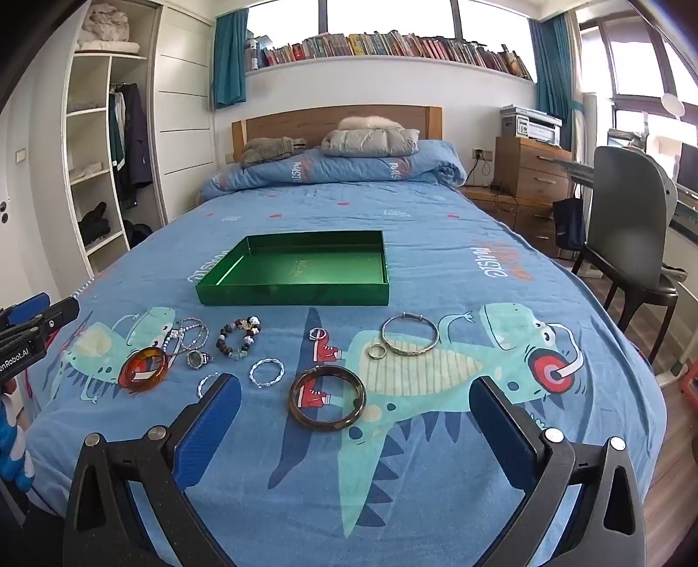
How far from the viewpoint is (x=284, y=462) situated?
0.193m

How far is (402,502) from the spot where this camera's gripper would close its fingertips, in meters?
0.133

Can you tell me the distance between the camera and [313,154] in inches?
54.58

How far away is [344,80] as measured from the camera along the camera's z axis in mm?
1470

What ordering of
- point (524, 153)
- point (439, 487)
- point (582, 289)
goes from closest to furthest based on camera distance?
point (439, 487), point (582, 289), point (524, 153)

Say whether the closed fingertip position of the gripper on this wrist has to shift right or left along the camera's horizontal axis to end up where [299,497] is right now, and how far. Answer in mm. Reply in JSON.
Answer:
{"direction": "left", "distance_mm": 45}

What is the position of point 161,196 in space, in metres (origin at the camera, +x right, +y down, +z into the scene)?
(-1.220, -0.635, 1.276)

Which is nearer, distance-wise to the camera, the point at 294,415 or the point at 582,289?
the point at 294,415

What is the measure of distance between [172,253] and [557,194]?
2183 millimetres

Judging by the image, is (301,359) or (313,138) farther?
(313,138)

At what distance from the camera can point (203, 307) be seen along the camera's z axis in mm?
384

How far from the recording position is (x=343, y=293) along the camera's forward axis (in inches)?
14.23

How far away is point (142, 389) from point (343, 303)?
302 millimetres

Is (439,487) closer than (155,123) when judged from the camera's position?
Yes

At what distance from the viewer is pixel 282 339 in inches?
12.47

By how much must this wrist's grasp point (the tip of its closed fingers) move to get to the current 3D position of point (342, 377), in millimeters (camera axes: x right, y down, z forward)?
(-15, 47, 142)

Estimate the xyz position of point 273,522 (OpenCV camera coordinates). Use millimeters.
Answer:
(-63, 173, 146)

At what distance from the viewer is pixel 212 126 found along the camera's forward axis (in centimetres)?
162.6

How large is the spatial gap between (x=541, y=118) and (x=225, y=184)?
2141 mm

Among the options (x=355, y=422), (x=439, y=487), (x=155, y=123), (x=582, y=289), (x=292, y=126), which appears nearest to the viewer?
(x=439, y=487)

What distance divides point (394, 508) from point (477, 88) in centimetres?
229.3

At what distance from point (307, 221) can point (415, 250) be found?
351mm

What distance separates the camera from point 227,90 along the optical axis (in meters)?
1.409

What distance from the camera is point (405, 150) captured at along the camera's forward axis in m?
1.293

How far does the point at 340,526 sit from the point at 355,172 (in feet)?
4.810

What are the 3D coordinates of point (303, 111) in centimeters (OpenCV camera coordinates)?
(-37.0, -133.3, 156.6)

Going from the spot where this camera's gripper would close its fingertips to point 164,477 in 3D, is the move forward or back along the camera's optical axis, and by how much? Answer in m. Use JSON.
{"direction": "back", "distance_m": 0.087}
